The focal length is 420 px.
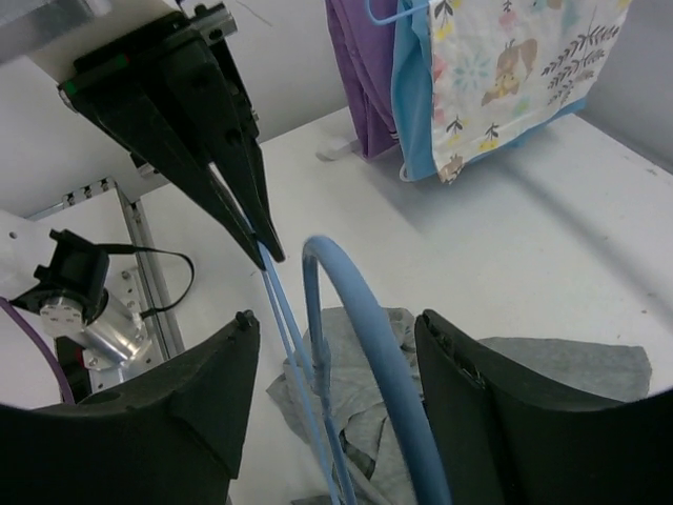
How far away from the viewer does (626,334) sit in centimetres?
45.0

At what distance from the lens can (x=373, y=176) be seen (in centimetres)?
64.5

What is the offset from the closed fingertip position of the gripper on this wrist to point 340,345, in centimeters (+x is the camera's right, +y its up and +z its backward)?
(0.0, -7.1, -28.3)

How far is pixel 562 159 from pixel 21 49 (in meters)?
0.657

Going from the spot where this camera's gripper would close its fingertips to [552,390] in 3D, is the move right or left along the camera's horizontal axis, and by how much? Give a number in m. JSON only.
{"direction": "right", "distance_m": 0.041}

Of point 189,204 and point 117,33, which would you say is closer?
point 117,33

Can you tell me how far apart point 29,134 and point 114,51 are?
0.626 m

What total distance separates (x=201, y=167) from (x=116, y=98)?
0.047m

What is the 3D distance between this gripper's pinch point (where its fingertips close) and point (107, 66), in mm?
137

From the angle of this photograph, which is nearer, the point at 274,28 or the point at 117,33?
the point at 117,33

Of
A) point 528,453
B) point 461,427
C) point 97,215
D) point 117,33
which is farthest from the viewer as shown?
point 97,215

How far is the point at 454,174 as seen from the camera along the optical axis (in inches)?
18.92

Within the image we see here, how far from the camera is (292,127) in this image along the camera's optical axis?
85.1 centimetres

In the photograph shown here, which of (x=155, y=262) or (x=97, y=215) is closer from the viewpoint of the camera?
(x=155, y=262)

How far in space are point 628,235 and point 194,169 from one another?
1.788 feet

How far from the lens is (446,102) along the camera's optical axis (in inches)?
15.62

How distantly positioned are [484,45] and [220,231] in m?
0.426

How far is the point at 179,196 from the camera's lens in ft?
2.230

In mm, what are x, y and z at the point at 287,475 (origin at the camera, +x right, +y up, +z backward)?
(-54, -219, -410)

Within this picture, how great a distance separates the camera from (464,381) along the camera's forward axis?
0.092 meters

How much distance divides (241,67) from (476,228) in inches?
19.42

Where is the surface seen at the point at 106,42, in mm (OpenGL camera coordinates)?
(-95, 86, -165)

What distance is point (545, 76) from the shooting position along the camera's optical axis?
436mm

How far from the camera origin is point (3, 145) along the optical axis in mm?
635

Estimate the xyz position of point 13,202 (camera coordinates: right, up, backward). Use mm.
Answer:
(-560, 90, -697)

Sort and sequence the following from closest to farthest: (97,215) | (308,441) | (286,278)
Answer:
(308,441)
(286,278)
(97,215)

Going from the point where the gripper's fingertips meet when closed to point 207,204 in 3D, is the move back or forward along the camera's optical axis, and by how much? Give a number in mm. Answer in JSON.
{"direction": "forward", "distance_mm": 65}
